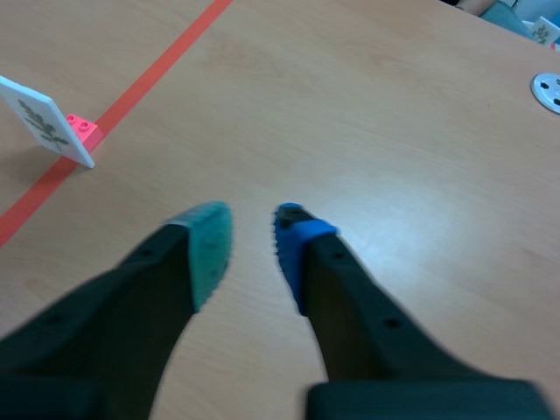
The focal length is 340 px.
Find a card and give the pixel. (39, 122)
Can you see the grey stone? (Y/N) N
